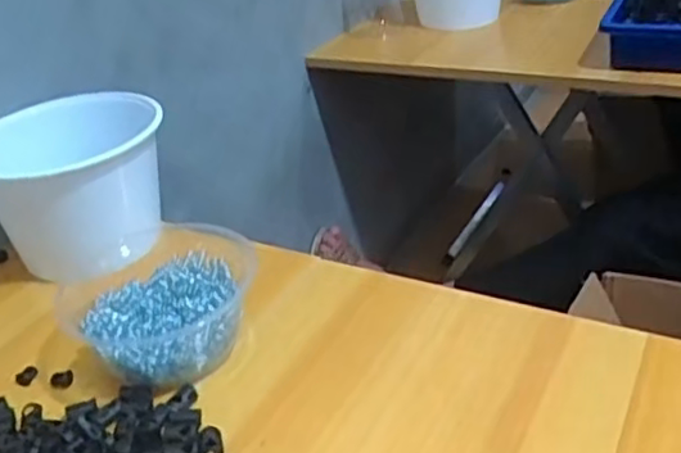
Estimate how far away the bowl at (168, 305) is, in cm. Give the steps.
Endpoints: (55, 305), (244, 305)
Real span: about 13.7 cm
Span in the image = 244 - 55 = 189 px
Focal length: about 750 px
Depth = focal length * real span / span in the image = 750 * 13.7 / 189 = 54.4 cm
